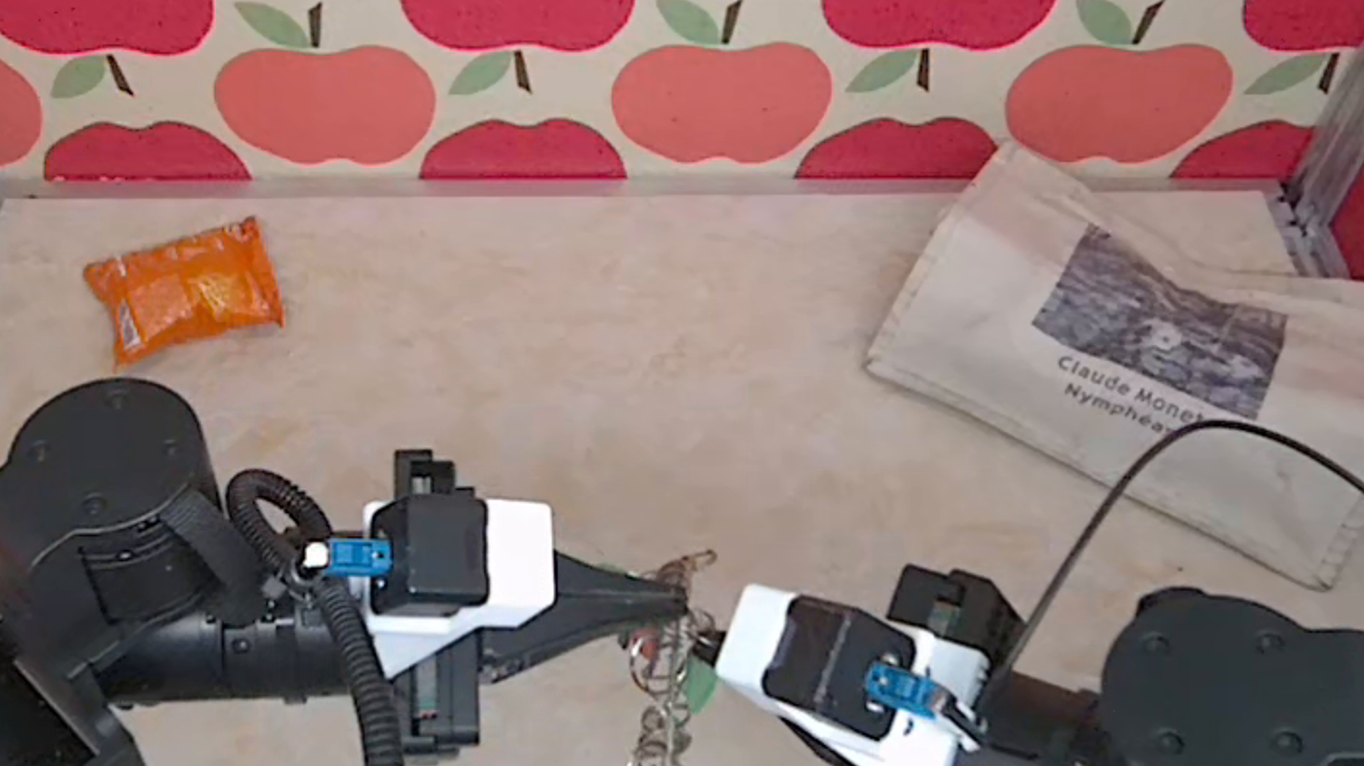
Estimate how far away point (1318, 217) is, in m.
1.269
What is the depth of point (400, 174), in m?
1.279
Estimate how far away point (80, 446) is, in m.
0.419
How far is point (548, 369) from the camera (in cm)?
112.2
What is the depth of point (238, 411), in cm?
110.0
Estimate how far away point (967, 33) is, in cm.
116.1
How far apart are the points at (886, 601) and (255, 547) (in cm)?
21.2
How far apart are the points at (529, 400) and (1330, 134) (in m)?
0.721
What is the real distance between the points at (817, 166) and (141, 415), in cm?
92.9
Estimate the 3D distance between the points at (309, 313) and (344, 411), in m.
0.109
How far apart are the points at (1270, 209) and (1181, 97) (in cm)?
13.1
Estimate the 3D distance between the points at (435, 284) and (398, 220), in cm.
7.8
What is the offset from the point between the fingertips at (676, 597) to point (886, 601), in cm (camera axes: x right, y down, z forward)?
6.7, -0.6, -3.5
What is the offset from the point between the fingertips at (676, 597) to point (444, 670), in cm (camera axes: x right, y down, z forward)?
-7.9, 1.5, -4.6
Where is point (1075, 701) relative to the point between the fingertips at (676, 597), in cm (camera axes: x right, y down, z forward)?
12.1, 2.1, -6.0
